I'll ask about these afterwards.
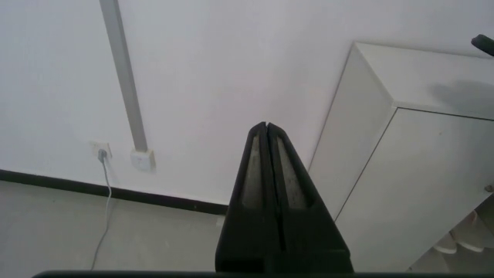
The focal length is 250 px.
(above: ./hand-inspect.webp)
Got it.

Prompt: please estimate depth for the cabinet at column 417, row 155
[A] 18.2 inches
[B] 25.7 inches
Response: [A]

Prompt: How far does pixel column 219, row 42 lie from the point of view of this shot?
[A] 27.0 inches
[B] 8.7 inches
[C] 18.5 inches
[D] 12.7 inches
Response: [A]

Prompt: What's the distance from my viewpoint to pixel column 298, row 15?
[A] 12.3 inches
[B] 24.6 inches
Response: [B]

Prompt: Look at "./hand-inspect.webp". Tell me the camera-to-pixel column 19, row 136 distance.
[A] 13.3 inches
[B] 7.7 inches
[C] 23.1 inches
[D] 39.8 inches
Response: [D]

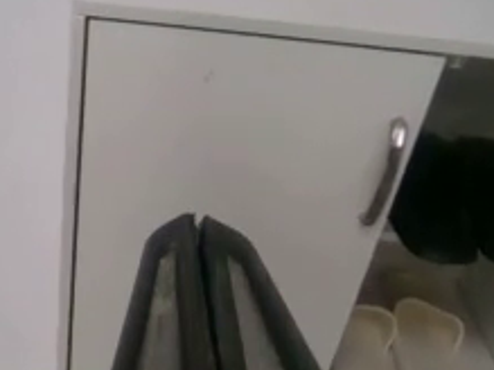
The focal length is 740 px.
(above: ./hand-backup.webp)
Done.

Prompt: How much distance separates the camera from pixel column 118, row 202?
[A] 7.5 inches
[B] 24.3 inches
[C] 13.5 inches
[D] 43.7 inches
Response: [B]

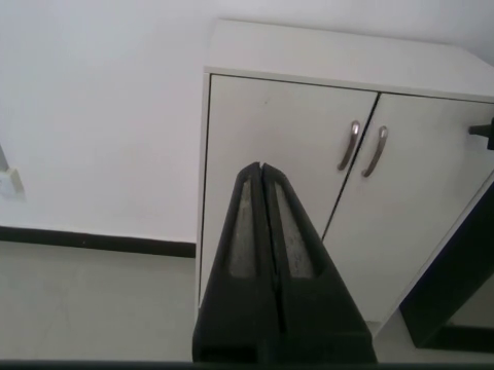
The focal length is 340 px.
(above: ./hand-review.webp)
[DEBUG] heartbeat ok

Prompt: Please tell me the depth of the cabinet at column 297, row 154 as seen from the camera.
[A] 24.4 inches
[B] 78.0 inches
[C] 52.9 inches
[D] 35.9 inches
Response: [A]

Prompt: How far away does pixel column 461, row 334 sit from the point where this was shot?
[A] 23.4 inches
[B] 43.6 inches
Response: [B]

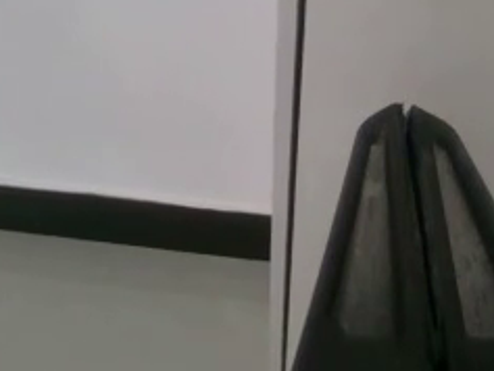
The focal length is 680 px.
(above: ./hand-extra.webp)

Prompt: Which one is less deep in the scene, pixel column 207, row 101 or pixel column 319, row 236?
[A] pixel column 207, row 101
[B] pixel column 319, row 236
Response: [B]

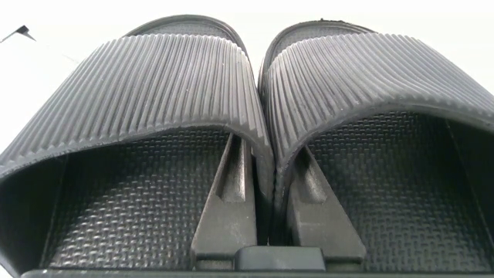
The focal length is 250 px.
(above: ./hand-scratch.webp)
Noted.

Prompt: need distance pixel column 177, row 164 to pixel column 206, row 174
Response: 0.7 inches

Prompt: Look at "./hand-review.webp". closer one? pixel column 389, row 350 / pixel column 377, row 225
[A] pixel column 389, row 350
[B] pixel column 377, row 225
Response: [B]

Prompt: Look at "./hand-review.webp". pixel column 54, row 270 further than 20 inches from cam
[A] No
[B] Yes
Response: [B]

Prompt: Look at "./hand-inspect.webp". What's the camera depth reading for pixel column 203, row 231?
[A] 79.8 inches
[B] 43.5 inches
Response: [B]

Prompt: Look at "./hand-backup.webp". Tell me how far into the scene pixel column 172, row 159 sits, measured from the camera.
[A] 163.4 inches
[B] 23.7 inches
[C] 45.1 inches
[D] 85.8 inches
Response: [B]

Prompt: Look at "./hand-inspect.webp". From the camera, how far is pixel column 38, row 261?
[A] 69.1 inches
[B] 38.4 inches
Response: [B]

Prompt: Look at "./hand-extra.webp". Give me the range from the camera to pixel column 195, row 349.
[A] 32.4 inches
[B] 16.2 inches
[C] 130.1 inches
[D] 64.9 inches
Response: [A]

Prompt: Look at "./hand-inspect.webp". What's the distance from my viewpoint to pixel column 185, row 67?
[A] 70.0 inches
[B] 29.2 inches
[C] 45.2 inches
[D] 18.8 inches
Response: [B]

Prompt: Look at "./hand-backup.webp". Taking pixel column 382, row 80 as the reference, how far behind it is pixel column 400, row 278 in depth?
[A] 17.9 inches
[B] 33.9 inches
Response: [A]

